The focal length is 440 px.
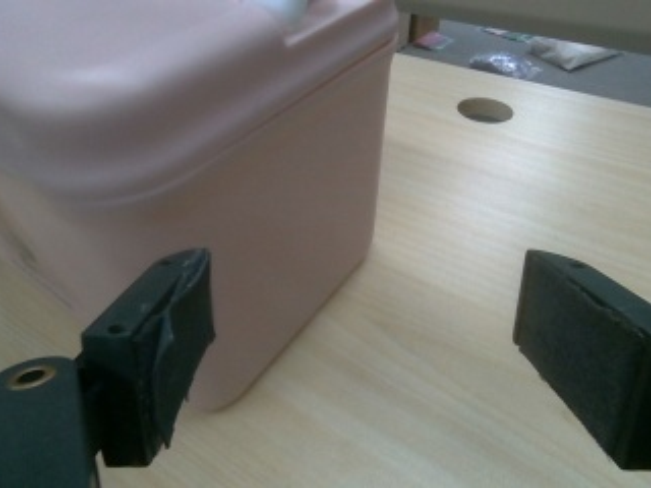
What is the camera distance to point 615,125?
38.5 centimetres

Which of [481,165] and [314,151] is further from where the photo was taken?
[481,165]

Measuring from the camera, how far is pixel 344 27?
15.2 centimetres

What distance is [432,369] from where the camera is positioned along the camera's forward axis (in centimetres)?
21.5

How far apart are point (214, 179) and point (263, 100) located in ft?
0.091

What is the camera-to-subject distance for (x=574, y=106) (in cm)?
40.9

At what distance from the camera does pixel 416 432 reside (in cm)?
19.3

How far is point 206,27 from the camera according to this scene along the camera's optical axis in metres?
0.120

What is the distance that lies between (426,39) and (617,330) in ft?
7.840

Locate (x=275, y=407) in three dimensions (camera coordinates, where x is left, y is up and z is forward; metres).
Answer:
(0.023, -0.075, 0.201)

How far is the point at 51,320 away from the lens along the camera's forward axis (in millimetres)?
238

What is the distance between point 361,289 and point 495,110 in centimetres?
27.0

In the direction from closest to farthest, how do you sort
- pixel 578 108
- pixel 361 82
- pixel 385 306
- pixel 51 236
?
pixel 51 236 < pixel 361 82 < pixel 385 306 < pixel 578 108

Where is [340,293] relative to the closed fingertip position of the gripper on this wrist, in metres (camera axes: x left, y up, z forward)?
(-0.001, -0.022, 0.137)

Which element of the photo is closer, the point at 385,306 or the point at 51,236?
the point at 51,236

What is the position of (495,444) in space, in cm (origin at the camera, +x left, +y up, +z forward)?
(-7.3, -8.6, 18.9)

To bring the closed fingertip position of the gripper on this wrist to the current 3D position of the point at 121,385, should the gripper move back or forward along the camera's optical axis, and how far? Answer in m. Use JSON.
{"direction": "back", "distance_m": 0.047}

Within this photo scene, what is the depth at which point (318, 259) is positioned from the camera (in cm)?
21.3

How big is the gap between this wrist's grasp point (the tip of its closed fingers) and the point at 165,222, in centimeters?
5.6

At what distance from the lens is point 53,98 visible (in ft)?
0.328

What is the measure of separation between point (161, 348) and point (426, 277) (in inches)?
8.10

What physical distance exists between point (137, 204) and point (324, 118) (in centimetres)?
7.9

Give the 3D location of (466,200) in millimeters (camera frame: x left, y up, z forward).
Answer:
(-99, 31, 310)

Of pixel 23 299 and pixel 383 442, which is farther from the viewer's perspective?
pixel 23 299

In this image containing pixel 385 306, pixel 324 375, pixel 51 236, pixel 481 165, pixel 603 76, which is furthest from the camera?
pixel 603 76

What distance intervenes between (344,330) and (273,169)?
0.361 ft

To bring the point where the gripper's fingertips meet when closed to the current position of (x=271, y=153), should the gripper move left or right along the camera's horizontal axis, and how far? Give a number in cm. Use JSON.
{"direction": "left", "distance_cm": 2.6}
